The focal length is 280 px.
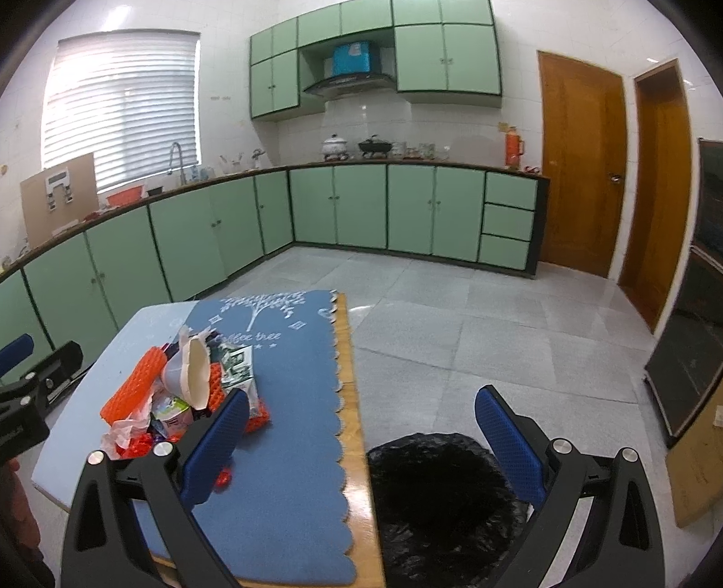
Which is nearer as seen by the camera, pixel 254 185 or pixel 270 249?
pixel 254 185

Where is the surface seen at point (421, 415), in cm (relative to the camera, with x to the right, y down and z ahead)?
(20.7, 41.6, 88.3)

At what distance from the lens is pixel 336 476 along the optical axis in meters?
0.241

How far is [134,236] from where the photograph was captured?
1161 millimetres

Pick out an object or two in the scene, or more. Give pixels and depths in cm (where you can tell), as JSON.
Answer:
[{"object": "dark appliance", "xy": [699, 326]}, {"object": "table", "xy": [352, 408], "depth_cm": 33.8}, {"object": "black-lined bin", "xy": [444, 494], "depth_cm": 48.1}]

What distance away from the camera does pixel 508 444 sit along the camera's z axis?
7.7 cm

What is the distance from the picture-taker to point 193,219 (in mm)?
1514

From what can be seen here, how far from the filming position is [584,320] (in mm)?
1312

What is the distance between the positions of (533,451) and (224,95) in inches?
116.86

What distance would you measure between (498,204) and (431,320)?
1.001 metres

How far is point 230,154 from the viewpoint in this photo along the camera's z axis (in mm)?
2194

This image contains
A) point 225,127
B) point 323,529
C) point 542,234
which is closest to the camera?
point 323,529

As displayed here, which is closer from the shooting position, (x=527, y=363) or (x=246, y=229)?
(x=527, y=363)

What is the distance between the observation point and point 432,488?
1.635 ft

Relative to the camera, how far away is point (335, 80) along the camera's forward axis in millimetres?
1792

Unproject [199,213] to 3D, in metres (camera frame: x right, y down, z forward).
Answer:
(-1.043, -0.533, 1.546)

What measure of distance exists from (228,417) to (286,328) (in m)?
0.402

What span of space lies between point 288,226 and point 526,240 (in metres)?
1.991
